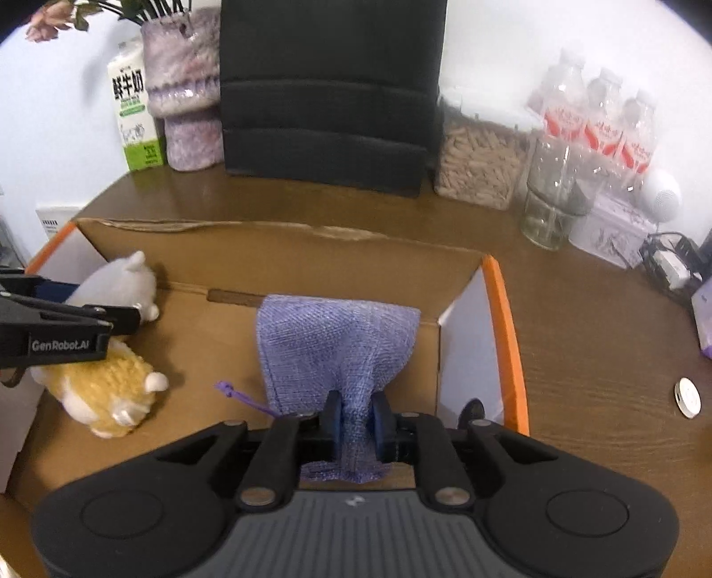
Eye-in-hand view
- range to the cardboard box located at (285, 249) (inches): 7.8
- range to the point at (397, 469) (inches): 6.1
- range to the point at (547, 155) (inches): 11.2
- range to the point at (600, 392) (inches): 7.9
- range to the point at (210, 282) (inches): 9.1
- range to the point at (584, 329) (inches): 9.5
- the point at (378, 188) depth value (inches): 14.2
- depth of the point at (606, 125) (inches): 10.7
